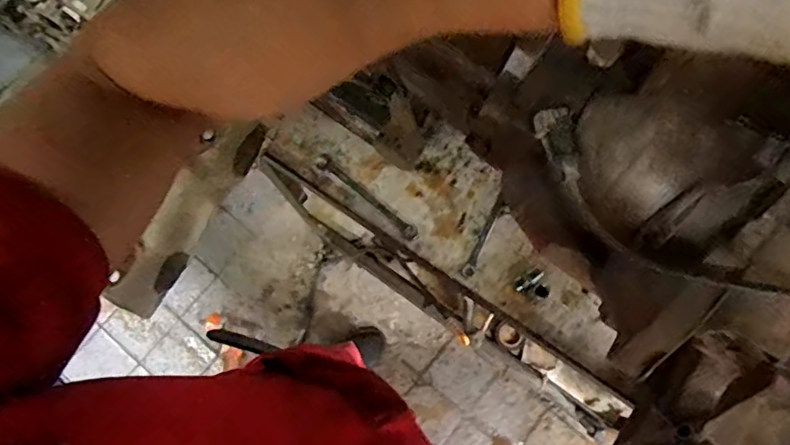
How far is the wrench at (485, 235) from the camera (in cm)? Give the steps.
Edges: (504, 201), (463, 276)
Actual span across the view ≈ 11.0 cm
Apparent span = sqrt((504 - 463)^2 + (276 - 201)^2) = 85 px
Focal length ≈ 560 px
Distance from the camera = focal length * actual span / apparent span = 560 * 11.0 / 85 = 72.5 cm
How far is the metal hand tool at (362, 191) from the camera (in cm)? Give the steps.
Edges: (319, 158), (416, 236)
Actual span across the view ≈ 16.4 cm
Apparent span = sqrt((416 - 319)^2 + (236 - 158)^2) = 124 px
Distance from the camera = focal length * actual span / apparent span = 560 * 16.4 / 124 = 74.1 cm
